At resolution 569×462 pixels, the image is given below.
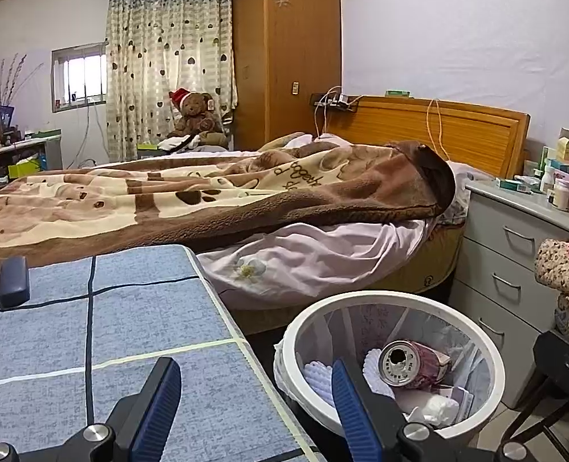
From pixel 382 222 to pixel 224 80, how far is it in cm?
223.2

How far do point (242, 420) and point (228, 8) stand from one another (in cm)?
297.6

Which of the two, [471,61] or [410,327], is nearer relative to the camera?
[410,327]

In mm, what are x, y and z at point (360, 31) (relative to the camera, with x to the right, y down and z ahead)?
(502, -1305, 1972)

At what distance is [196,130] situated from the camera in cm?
259.6

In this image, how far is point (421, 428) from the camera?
0.243ft

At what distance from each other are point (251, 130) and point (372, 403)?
250.2 cm

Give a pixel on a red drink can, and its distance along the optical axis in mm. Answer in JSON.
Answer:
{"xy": [410, 363], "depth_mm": 320}

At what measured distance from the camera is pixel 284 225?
31.78 inches

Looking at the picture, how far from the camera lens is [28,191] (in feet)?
3.98

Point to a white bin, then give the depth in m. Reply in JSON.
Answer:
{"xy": [475, 339], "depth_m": 0.353}

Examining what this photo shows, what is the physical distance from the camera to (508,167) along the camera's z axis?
43.17 inches

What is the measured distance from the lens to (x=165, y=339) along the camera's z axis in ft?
1.12

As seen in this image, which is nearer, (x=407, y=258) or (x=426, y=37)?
(x=407, y=258)

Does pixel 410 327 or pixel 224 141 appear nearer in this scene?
pixel 410 327

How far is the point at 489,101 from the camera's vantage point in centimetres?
124.7

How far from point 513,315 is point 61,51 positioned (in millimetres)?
3188

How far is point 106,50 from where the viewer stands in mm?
2214

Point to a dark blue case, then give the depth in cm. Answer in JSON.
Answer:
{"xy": [12, 281], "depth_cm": 40.0}

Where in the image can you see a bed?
(234,200)

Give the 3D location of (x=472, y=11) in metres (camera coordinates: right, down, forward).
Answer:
(0.858, -1.020, 1.192)
